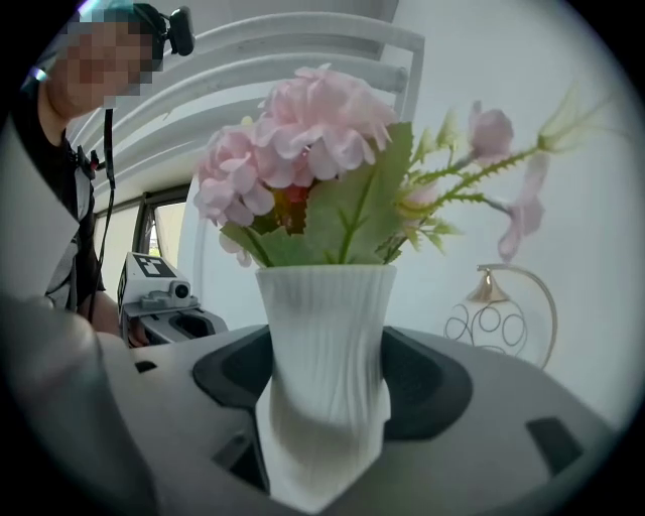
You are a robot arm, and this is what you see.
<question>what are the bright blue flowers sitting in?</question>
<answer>the flowers are actually pink, and they're in a white vase.</answer>
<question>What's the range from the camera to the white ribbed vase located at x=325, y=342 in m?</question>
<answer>0.064 m</answer>
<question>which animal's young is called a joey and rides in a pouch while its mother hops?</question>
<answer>that's a kangaroo, though wallabies do it too.</answer>
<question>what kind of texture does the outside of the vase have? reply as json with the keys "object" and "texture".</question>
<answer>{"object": "vase", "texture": "vertical ridges"}</answer>
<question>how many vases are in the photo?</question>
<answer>there is one vase.</answer>
